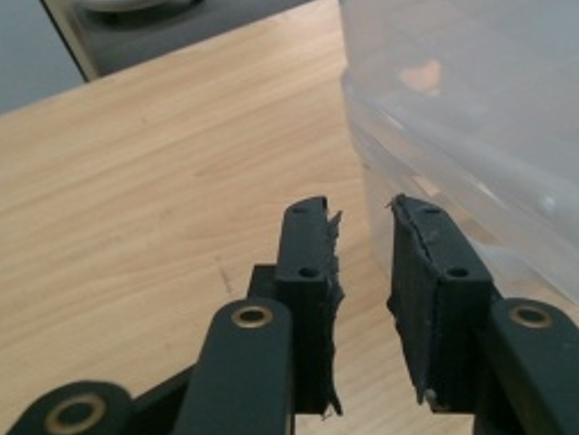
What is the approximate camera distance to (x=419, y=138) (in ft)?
0.598

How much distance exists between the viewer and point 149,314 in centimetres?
29.6

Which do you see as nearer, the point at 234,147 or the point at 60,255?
the point at 60,255

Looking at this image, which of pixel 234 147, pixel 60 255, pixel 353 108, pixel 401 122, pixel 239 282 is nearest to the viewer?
pixel 401 122

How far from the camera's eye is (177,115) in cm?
42.0

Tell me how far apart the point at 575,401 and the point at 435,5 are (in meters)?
0.132

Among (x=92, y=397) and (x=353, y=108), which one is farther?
(x=353, y=108)

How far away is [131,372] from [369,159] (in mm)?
172

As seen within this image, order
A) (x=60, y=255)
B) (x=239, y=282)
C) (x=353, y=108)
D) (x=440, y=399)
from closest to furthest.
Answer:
(x=440, y=399) < (x=353, y=108) < (x=239, y=282) < (x=60, y=255)

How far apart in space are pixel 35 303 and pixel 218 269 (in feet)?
0.382

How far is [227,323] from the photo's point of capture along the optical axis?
69 millimetres

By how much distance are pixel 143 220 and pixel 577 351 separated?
1.039 ft

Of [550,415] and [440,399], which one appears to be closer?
[550,415]

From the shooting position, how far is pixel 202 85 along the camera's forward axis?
0.443 metres

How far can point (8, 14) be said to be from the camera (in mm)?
1211

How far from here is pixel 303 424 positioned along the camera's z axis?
0.793 ft

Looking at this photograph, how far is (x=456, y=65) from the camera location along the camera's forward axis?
0.156 meters

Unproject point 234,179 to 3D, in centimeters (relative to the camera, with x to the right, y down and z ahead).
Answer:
(-3.9, -2.7, 35.9)

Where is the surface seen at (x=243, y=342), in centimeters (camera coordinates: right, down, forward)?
(-0.6, 1.6, 6.6)

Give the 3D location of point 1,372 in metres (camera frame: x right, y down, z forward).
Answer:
(-0.163, 0.087, 0.287)

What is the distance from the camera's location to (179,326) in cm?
28.8

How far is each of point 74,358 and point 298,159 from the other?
0.633 ft

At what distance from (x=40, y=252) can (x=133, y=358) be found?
0.117 meters
